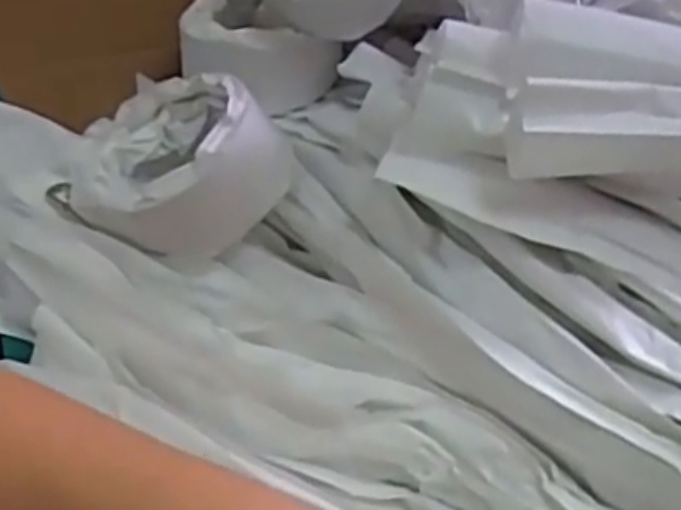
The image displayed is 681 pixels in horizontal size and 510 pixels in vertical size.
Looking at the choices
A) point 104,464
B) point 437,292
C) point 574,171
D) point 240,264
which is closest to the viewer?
point 104,464

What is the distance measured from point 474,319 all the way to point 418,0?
21.6 centimetres

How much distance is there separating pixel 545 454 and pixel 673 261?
10.3 centimetres

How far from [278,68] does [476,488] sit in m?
0.25

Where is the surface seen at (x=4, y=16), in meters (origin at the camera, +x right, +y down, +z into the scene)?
(-0.298, -0.212, 0.852)

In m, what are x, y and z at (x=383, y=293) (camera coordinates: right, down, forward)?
(0.020, 0.018, 0.458)

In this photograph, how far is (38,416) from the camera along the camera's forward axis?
11.51 inches

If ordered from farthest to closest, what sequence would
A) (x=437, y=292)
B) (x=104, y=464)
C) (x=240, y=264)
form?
1. (x=240, y=264)
2. (x=437, y=292)
3. (x=104, y=464)

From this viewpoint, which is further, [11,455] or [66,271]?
[66,271]

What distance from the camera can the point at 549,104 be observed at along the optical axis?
15.47 inches

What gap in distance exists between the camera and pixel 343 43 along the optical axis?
0.53m

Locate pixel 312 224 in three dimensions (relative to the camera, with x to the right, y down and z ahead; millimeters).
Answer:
(-13, -15, 469)

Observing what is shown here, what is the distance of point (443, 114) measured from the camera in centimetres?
43.6

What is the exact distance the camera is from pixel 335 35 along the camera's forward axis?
52.0 centimetres

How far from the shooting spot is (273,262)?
489 mm

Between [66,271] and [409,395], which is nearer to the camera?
[409,395]

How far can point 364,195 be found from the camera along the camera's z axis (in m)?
0.49

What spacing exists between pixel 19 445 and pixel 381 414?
0.606ft

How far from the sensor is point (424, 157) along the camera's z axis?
1.463 feet

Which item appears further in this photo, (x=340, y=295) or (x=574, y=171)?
(x=340, y=295)

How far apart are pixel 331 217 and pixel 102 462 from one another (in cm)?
22.6

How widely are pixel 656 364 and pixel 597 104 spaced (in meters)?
0.11

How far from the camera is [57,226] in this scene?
1.678 ft
